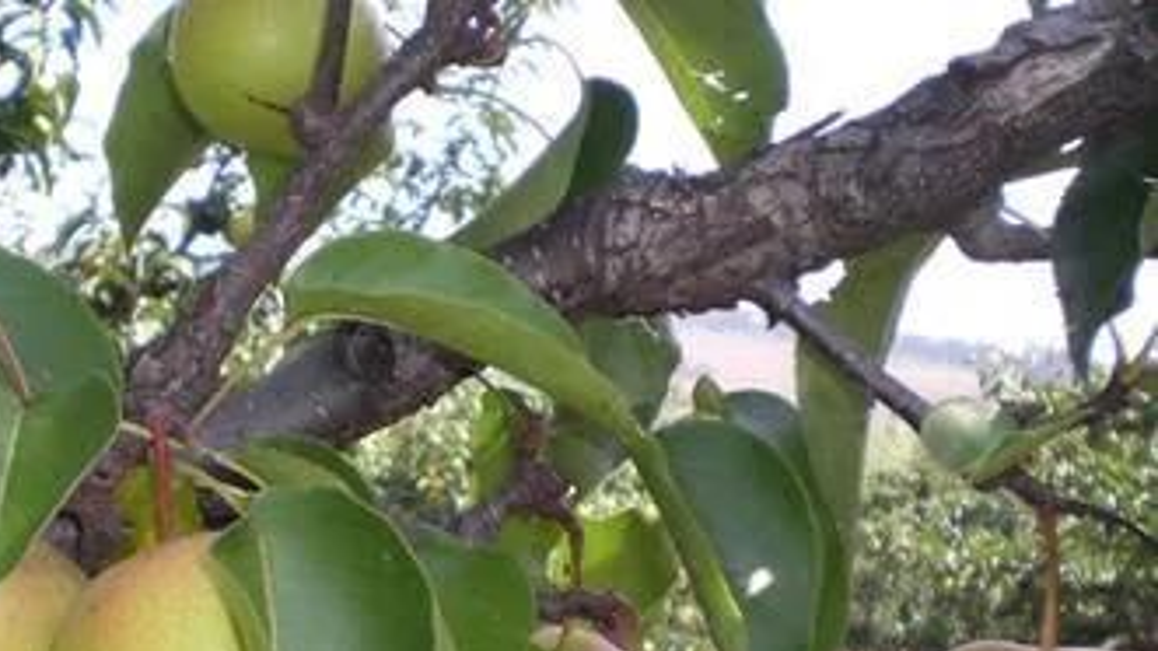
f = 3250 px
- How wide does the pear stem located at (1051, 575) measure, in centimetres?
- Approximately 0.4 centimetres
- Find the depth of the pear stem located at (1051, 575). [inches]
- Approximately 33.9 inches
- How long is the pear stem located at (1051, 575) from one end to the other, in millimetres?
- Approximately 36 millimetres
